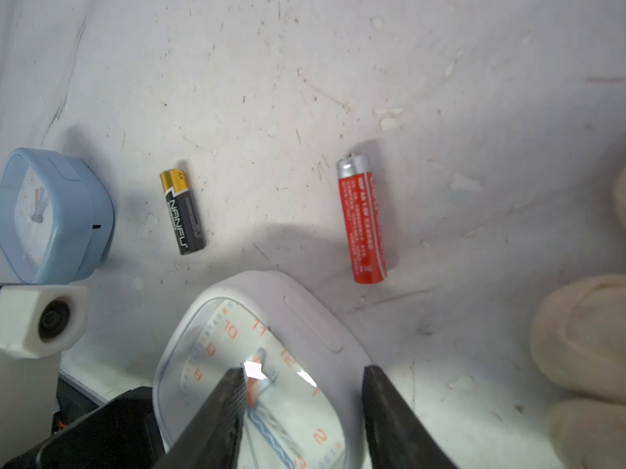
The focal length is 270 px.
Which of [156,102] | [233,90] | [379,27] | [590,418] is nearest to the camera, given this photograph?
[590,418]

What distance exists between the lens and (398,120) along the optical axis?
107mm

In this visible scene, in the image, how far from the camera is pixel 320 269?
13.2 centimetres

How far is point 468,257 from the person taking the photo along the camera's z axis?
103 millimetres

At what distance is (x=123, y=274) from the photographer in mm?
218

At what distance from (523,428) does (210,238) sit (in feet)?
0.546

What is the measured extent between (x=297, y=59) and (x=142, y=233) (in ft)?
0.531

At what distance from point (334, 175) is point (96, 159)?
0.704ft

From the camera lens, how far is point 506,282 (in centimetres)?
9.9

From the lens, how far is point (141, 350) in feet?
0.722

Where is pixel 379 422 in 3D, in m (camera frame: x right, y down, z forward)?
(0.019, 0.050, 0.079)

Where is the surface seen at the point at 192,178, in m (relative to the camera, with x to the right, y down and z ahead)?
(-0.076, -0.033, 0.163)

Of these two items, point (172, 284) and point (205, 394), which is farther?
point (172, 284)

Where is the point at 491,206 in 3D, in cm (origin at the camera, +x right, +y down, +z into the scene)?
(6.3, -0.9, 9.7)

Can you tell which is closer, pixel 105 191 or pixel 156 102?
pixel 156 102

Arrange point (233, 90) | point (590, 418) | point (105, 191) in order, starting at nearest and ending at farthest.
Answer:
point (590, 418)
point (233, 90)
point (105, 191)

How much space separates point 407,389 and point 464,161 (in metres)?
0.092

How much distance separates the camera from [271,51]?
4.99 inches

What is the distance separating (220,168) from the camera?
0.152 m

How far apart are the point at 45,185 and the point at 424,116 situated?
0.802 feet

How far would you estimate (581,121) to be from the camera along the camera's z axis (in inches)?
3.32

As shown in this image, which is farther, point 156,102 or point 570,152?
point 156,102

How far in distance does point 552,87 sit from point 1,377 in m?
0.241
